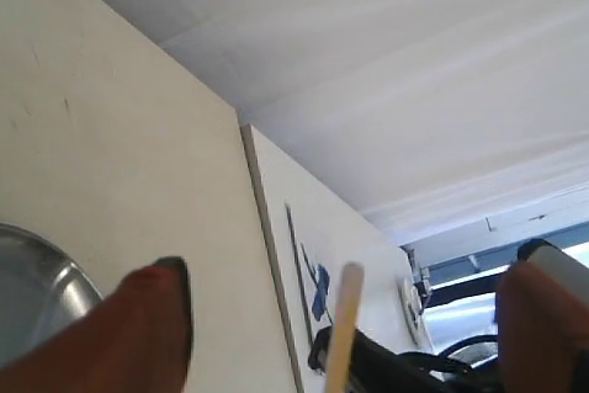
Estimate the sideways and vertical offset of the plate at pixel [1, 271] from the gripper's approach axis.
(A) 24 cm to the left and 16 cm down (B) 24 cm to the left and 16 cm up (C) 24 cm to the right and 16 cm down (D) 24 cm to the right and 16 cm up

A

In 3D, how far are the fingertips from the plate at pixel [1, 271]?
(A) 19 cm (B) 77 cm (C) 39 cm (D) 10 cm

C

